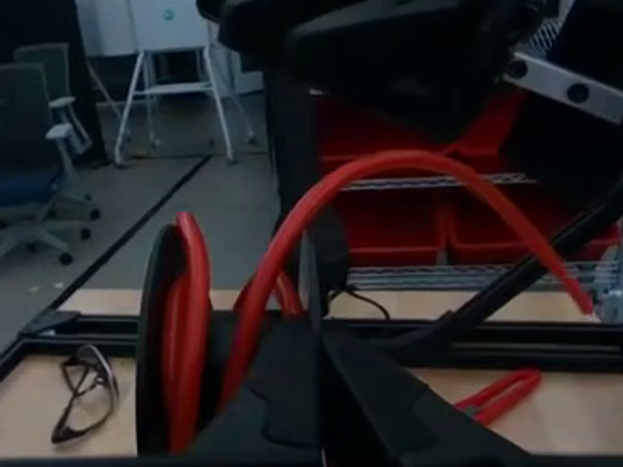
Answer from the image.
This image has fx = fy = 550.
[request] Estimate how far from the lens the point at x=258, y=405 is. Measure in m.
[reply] 0.069 m
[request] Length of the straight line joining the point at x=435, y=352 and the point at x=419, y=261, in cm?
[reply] 140.1 cm
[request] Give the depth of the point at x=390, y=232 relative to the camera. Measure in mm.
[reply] 2007 mm
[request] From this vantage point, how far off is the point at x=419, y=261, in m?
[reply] 2.004 m
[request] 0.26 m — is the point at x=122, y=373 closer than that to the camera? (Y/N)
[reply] N
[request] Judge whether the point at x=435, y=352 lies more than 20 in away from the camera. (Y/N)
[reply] Y
